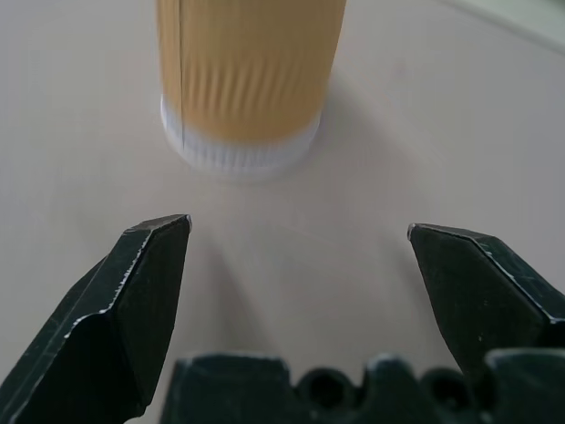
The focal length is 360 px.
extra camera distance pixel (x=272, y=316) compared to pixel (x=138, y=384) = 5 centimeters
pixel (x=275, y=312) depth from viewpoint = 12 centimeters
nearest to cam (pixel (x=268, y=51)|pixel (x=153, y=380)) = Pixel (x=153, y=380)
additional distance pixel (x=309, y=149) beyond pixel (x=519, y=298) = 9 centimeters
line length pixel (x=309, y=149) to pixel (x=268, y=51) = 6 centimeters
true distance pixel (x=519, y=298) to pixel (x=153, y=380) = 7 centimeters
